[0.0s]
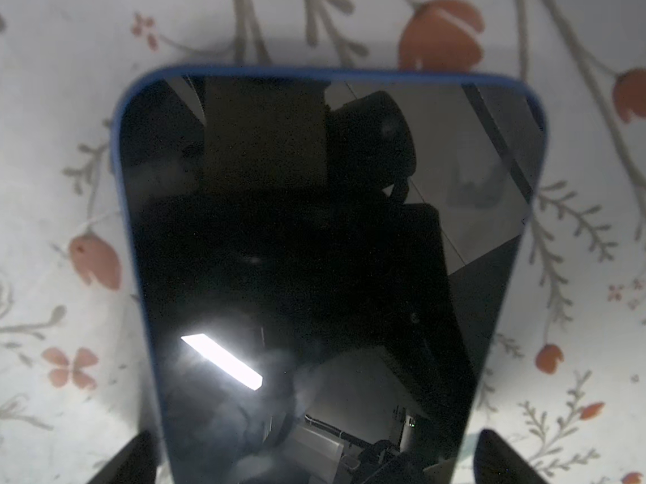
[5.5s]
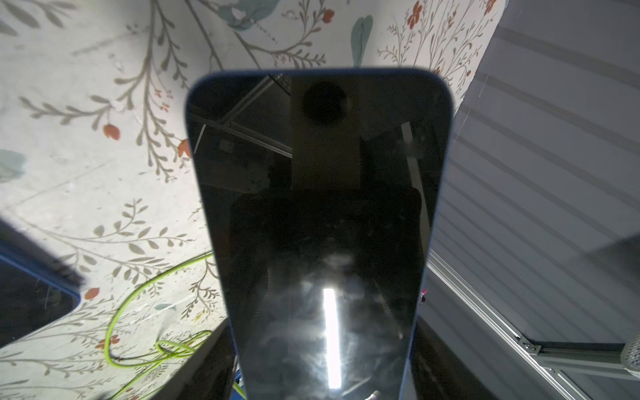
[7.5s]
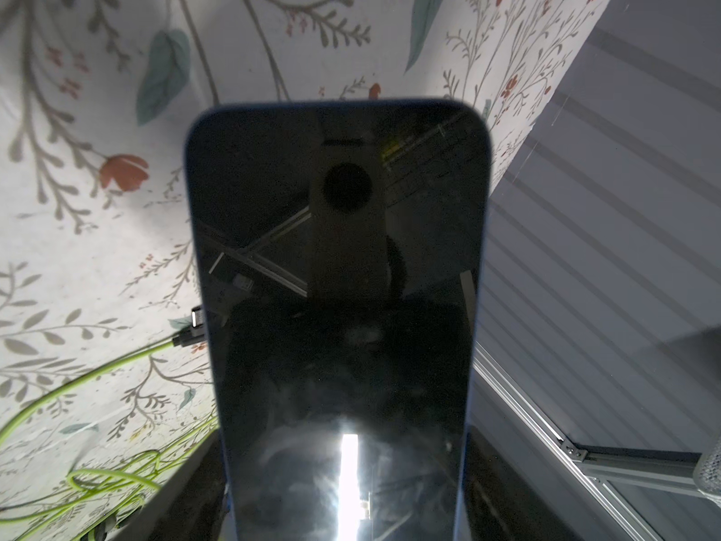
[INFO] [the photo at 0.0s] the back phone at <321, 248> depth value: 7.7cm
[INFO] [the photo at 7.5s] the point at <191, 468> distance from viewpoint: 7.4cm
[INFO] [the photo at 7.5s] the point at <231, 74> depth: 8.2cm
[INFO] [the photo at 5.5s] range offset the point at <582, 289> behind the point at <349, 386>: 31.4cm
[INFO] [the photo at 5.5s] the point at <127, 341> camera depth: 17.9cm
